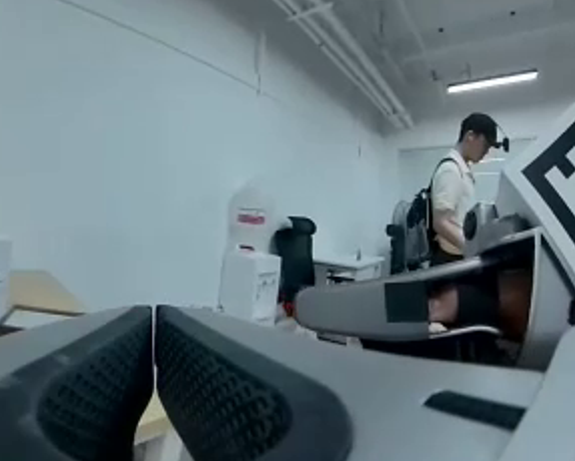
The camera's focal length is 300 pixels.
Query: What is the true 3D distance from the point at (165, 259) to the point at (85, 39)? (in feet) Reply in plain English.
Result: That's roughly 4.8 ft.
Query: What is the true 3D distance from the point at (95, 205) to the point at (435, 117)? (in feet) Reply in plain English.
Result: That's roughly 20.5 ft.
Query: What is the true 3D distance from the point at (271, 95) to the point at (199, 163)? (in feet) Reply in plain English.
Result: That's roughly 4.0 ft.
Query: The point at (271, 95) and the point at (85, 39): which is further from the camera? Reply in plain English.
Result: That would be the point at (271, 95).
